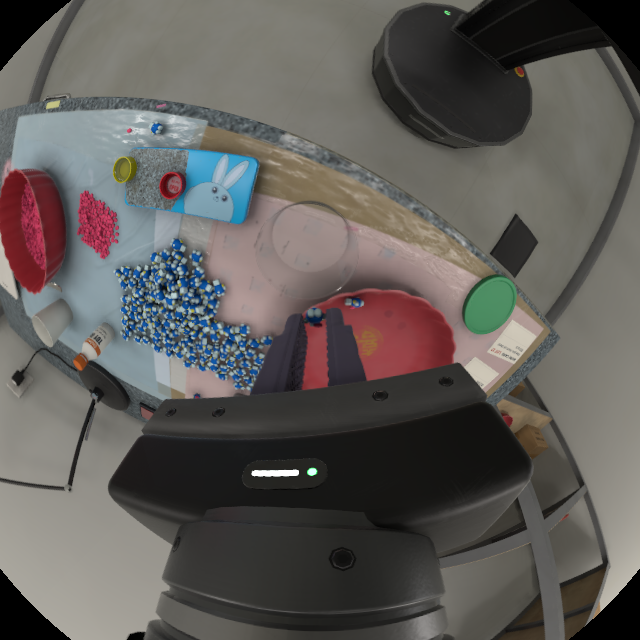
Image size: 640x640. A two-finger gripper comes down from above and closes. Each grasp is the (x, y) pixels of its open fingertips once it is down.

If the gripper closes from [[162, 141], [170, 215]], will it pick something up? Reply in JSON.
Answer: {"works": true}

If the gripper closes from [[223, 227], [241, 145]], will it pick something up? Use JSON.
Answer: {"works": false, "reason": "off_balance"}

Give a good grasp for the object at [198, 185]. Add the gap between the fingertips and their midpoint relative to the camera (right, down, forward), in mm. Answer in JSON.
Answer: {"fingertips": [[176, 219], [188, 139]], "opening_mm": 90, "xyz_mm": [-147, -148, 199]}

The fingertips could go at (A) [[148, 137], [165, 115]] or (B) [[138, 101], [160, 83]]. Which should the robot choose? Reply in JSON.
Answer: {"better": "A", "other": "misses"}

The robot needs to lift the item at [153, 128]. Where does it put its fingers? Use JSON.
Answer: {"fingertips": [[149, 137], [166, 118]]}

